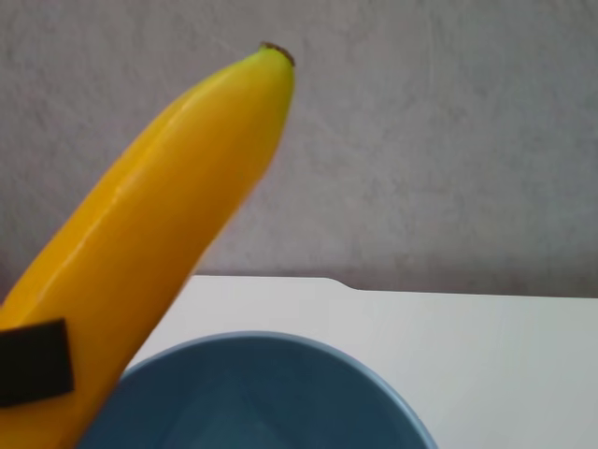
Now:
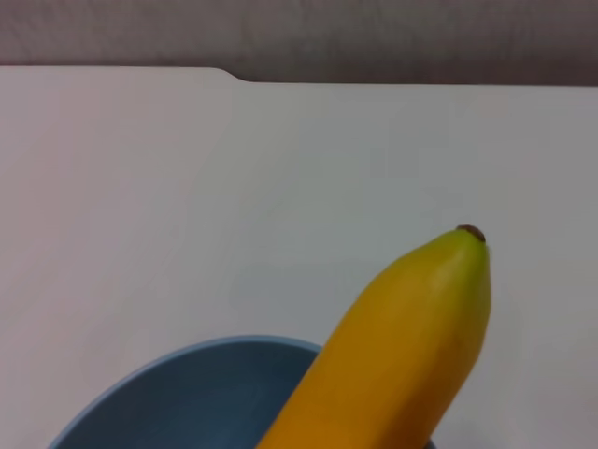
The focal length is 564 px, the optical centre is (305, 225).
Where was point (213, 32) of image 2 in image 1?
[327, 248]
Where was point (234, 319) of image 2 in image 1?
out of view
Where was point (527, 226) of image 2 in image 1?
out of view
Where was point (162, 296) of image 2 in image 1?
out of view
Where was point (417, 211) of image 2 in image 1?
[533, 410]
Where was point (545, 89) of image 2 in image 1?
out of view
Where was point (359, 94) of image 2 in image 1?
[461, 301]
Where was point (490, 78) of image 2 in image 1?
[583, 288]
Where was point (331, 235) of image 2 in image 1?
[451, 430]
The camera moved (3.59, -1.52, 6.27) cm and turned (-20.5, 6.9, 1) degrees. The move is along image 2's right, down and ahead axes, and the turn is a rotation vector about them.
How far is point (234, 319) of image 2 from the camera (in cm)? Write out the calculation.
Same point in image 1: out of view, so can't triangulate
Depth ≈ 34.0 cm
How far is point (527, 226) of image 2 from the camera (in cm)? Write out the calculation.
Same point in image 1: out of view, so can't triangulate
Depth ≈ 34.4 cm
